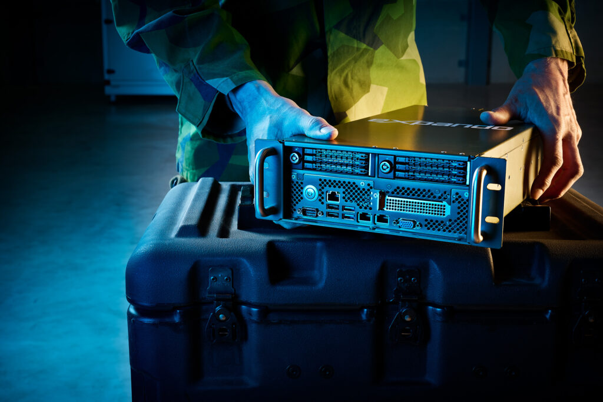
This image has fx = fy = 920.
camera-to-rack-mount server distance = 5 ft.
